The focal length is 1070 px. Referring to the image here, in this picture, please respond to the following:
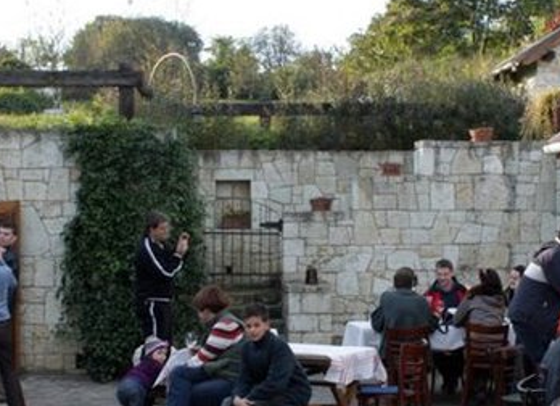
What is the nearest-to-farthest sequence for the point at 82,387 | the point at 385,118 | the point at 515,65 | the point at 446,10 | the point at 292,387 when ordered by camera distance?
the point at 292,387 → the point at 82,387 → the point at 385,118 → the point at 515,65 → the point at 446,10

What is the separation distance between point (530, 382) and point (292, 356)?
1577 millimetres

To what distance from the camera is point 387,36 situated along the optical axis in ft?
114

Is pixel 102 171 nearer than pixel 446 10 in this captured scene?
Yes

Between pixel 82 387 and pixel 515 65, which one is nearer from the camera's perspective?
pixel 82 387

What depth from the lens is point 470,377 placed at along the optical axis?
9875 millimetres

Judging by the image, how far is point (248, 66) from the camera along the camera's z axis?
69.7ft

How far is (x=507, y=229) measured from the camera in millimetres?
13589

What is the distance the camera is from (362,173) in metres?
13.6

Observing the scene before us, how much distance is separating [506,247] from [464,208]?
0.72 metres

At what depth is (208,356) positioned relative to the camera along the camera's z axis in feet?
24.1

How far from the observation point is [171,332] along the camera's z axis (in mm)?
11111

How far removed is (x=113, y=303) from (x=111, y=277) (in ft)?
0.97

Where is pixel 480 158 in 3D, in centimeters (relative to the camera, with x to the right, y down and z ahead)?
(253, -55, 1367)

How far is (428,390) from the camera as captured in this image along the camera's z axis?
9.96m

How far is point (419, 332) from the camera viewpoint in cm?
873

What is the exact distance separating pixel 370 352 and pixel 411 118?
6.79 metres

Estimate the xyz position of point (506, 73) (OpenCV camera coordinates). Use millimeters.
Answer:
(4126, -2353, 19823)

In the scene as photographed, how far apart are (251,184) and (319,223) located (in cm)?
119

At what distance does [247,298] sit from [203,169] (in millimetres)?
1747

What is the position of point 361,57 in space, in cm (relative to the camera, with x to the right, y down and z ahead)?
(247, -441, 3301)

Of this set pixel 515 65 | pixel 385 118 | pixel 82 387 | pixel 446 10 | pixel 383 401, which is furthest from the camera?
pixel 446 10
